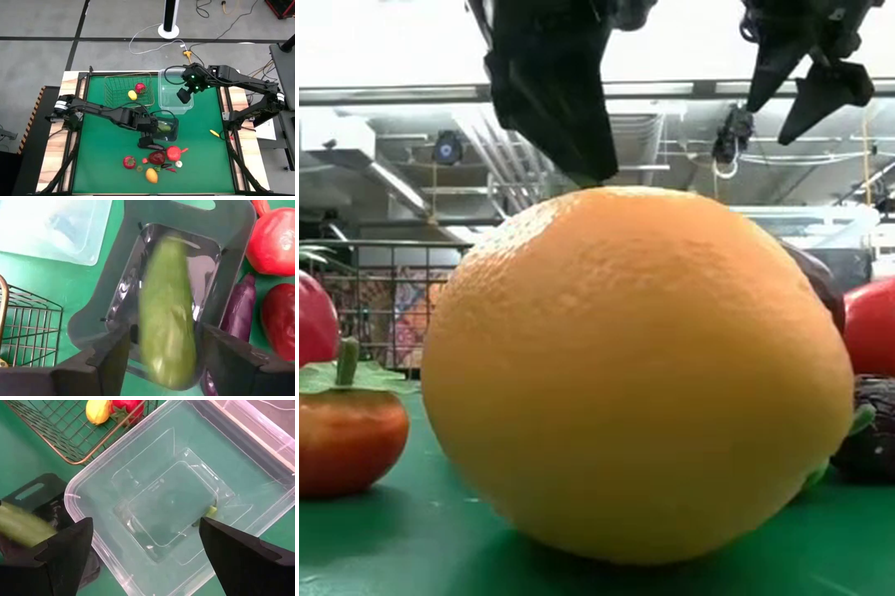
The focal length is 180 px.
the tub @ (266, 471) depth along approach from the fingertips (centimeters) ... 23.8
fingertip-to-tub @ (266, 471) lateral offset (centimeters) ... right 24.0
